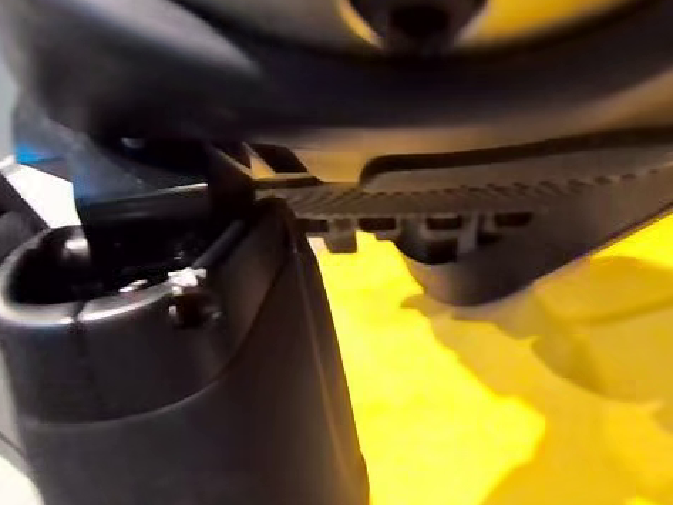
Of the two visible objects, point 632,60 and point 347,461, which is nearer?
point 632,60

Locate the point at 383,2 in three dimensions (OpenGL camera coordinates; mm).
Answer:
(5, 28, -50)

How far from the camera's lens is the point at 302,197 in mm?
83

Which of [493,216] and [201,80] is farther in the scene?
[493,216]

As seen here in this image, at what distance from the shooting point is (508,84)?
5.4 cm

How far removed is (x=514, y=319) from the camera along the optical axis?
175 millimetres

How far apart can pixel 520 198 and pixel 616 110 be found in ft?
0.070

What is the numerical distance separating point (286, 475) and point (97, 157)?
2.11 inches

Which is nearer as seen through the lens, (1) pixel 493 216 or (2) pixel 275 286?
(2) pixel 275 286

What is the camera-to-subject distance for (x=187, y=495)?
0.054m

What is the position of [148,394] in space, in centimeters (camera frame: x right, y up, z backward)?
(-2.1, -1.6, -4.9)

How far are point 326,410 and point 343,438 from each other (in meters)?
0.011

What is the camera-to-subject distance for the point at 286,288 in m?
0.066

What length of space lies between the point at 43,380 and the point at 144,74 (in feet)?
0.125

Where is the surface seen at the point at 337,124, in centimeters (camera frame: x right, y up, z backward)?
(0.0, 1.7, -5.9)

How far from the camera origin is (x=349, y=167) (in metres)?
0.070

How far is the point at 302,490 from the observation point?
64 millimetres

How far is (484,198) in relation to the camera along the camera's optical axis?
0.247ft

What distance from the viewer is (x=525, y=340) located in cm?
16.8

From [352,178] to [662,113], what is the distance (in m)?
0.045
